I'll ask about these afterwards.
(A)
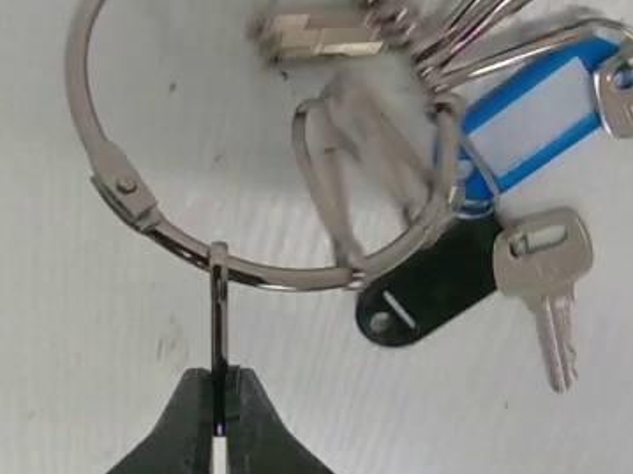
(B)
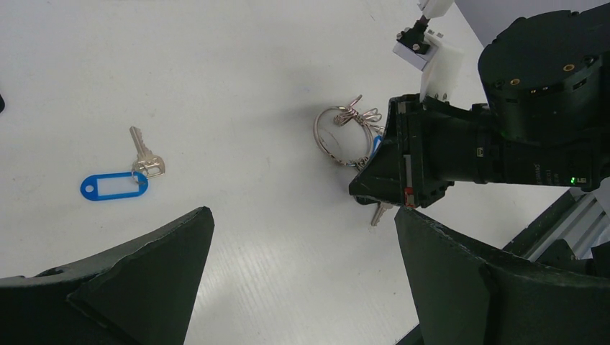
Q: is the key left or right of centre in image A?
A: right
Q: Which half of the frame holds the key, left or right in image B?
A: left
